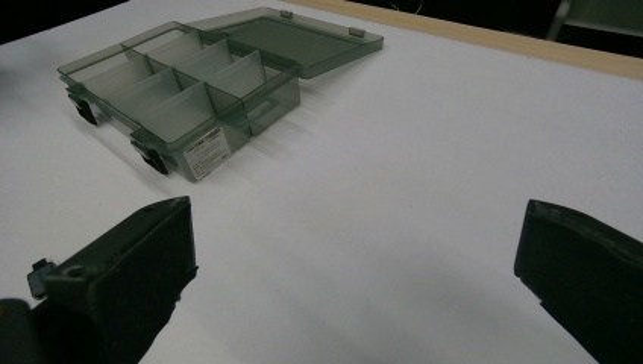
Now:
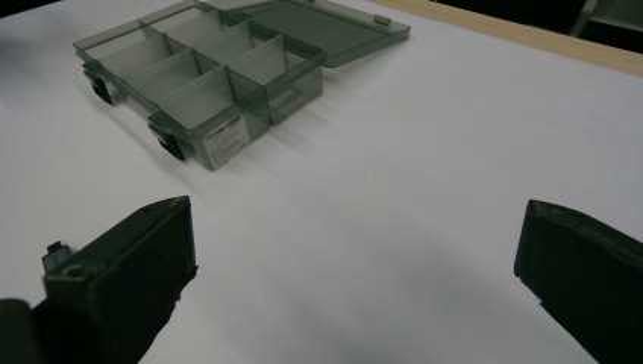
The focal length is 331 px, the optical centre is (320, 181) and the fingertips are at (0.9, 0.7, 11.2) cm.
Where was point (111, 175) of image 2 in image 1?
[96, 192]
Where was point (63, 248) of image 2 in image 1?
[48, 264]
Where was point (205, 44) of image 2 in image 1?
[185, 63]
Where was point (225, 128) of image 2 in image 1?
[205, 140]
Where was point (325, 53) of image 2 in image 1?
[300, 65]
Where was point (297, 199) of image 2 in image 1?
[279, 205]
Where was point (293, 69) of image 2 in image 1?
[269, 81]
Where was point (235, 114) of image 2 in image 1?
[214, 126]
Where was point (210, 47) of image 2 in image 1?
[189, 65]
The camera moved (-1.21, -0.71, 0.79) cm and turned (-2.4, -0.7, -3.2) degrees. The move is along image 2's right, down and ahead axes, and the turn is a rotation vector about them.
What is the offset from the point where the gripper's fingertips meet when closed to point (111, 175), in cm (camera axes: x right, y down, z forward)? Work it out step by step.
Same point in image 1: (96, 192)
Lens distortion: small
Corrected for the turn = (96, 192) rotated by (2.4, 0.7, 3.2) degrees = (102, 166)
Parallax in x = 102 - 111 = -9 px, too small to triangulate
Depth by eye ~ 24.9 cm
Right of the camera ~ -15.9 cm
Down from the camera ~ -0.5 cm
Offset = (right, down, depth) - fingertips = (-15.9, -0.5, 24.9) - (0.9, 0.7, 11.2) = (-16.8, -1.2, 13.7) cm
Is that point where the fingertips would close? no
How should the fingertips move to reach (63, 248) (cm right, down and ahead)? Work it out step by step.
Same point in image 1: (48, 264)
Lens distortion: small
Corrected for the turn = (48, 264) rotated by (2.4, 0.7, 3.2) degrees = (53, 234)
Parallax in y = 234 - 248 = -14 px
Pixels from centre = 234 - 181 = 53 px
Depth = (focal length * move down - pixels from centre * move ahead) / parallax = (331 * (-0.71) - 53 * 0.79) / (-14) = (-235.01 - 41.87) / (-14) = -276.88 / (-14) = 19.8 cm
Right of the camera ~ -15.6 cm
Down from the camera ~ 4.0 cm
Offset = (right, down, depth) - fingertips = (-15.6, 4.0, 19.8) - (0.9, 0.7, 11.2) = (-16.5, 3.3, 8.6) cm
Is that point where the fingertips would close? no
